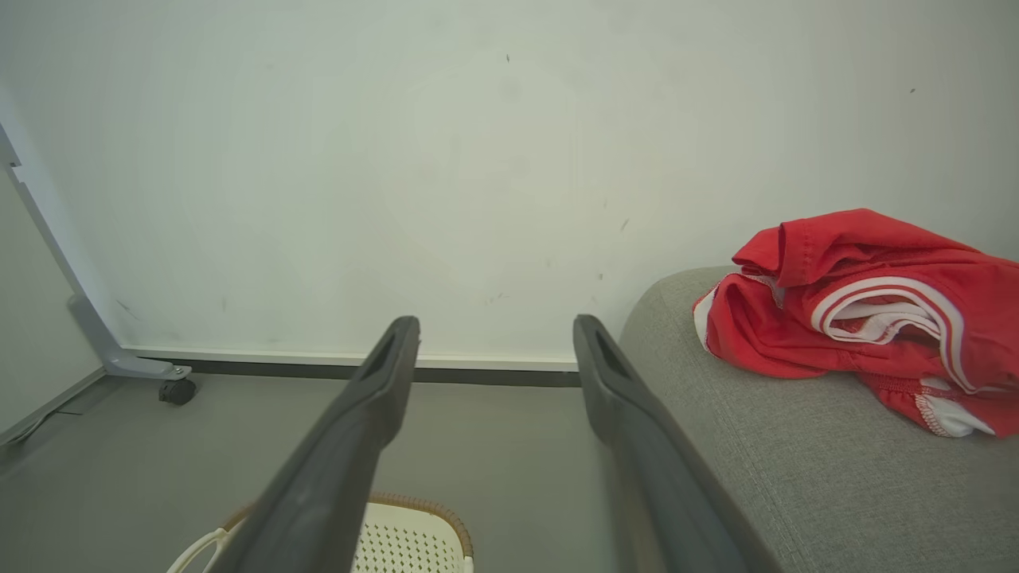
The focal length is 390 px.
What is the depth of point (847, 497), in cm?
22.7
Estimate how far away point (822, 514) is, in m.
0.227
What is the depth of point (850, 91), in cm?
49.3
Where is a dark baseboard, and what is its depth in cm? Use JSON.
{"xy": [203, 367], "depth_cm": 86.1}
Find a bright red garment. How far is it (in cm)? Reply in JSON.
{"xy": [864, 297], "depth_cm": 26.9}
